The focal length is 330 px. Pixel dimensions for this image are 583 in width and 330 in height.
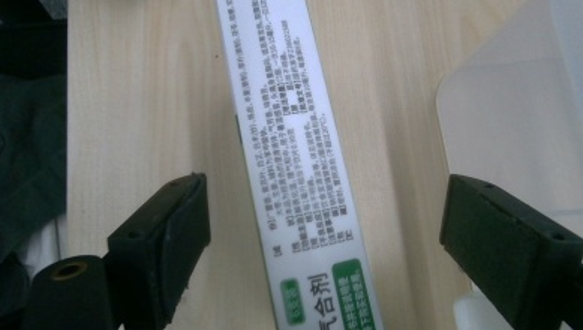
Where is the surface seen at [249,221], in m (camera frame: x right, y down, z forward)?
(-0.023, 0.030, 0.175)

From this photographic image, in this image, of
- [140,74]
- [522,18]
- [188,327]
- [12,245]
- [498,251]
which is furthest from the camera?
[12,245]

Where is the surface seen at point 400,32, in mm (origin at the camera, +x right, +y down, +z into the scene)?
(68, -82, 201)

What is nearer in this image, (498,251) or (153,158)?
(498,251)

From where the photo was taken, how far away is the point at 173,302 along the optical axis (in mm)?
73

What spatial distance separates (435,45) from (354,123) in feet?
0.24

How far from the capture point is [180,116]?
18.2 centimetres

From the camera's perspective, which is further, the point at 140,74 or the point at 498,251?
the point at 140,74

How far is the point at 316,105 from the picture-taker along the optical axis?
96 mm

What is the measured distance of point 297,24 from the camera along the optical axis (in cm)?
10.0

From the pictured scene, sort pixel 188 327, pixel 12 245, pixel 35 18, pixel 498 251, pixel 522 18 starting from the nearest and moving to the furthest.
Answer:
pixel 498 251, pixel 522 18, pixel 188 327, pixel 12 245, pixel 35 18

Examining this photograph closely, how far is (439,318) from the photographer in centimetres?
17.4

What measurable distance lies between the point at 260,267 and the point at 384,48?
14.7 centimetres

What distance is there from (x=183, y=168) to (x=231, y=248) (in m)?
0.05

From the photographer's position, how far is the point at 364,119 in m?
0.19

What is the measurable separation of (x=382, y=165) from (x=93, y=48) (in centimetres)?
17.7

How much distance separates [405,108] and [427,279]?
98 mm

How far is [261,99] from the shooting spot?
0.10 meters

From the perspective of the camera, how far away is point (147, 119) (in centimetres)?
18.0

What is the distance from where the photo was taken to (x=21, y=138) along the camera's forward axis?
244mm

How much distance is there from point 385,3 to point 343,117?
0.08m

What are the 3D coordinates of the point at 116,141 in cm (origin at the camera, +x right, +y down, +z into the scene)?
(-9.5, -1.3, 17.7)
